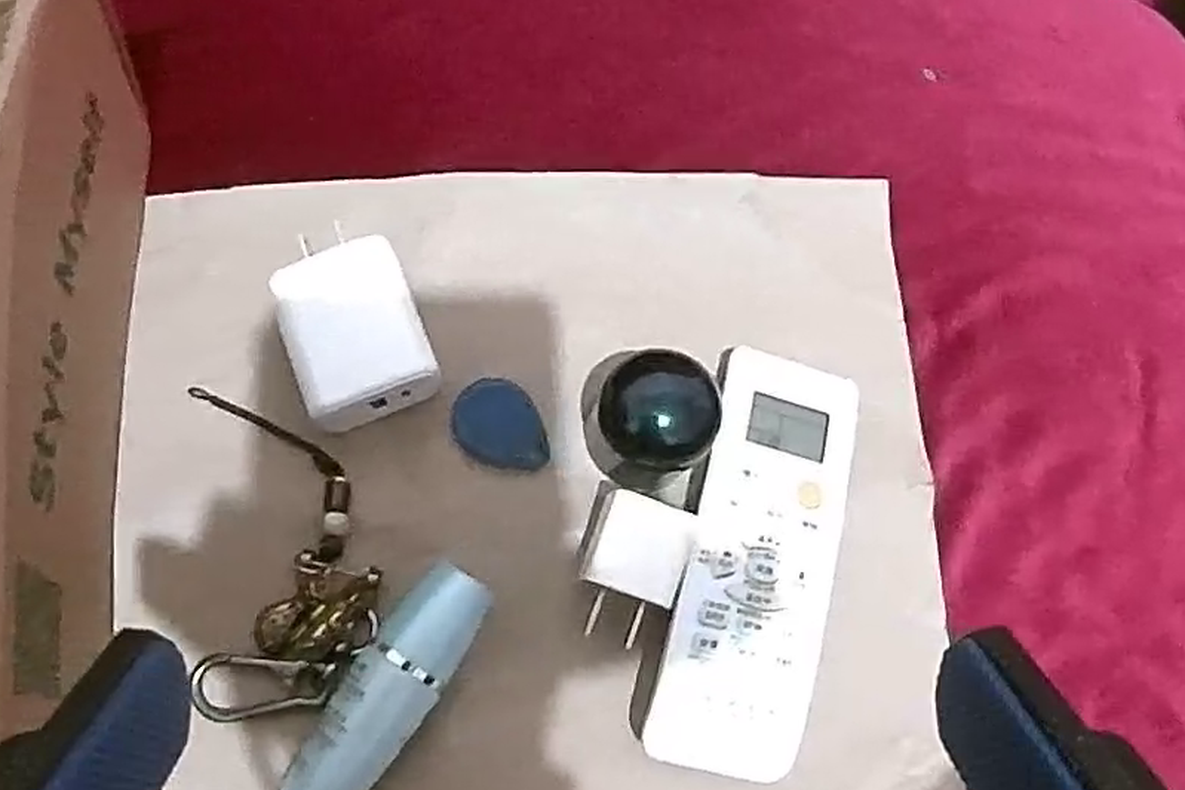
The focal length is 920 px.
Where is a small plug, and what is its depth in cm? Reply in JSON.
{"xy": [636, 552], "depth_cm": 25.8}
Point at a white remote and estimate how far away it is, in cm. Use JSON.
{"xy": [752, 577], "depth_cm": 26.3}
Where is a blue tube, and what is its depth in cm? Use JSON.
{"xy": [380, 698], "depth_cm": 23.4}
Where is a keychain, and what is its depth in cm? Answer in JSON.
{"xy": [291, 621], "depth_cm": 25.6}
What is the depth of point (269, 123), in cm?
32.4
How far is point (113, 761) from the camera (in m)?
0.08
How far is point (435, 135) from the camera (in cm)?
32.9
